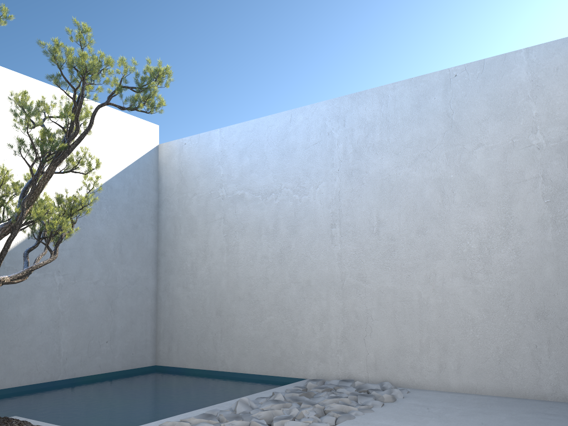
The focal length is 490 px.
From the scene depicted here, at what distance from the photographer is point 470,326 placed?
3.95m

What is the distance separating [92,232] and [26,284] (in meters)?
0.92

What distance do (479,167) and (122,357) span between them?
166 inches

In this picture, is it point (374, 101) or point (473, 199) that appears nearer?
point (473, 199)

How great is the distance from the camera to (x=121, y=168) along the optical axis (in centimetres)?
580

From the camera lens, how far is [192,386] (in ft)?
15.2

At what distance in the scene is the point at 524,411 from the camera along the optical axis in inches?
128

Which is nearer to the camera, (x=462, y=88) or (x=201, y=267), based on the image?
(x=462, y=88)

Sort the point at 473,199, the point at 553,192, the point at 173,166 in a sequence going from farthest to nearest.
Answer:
the point at 173,166 > the point at 473,199 > the point at 553,192

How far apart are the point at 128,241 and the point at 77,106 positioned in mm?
2854

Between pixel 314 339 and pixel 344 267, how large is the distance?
77 cm

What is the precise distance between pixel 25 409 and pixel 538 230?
421 cm

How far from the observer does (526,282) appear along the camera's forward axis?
3.78 m

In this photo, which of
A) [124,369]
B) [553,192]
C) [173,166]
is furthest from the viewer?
[173,166]

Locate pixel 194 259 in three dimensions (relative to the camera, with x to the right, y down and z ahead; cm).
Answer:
(-104, 54, 573)

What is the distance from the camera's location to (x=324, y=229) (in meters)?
4.83

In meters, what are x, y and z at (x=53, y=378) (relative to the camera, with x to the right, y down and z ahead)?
(-2.29, 1.64, 4.77)

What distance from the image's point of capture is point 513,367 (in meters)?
3.73

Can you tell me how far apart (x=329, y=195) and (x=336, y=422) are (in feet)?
7.66

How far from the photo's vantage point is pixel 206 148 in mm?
5860

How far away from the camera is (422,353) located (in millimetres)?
4130

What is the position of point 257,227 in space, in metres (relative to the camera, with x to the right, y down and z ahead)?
(-0.28, 0.16, 5.29)

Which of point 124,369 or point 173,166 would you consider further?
point 173,166
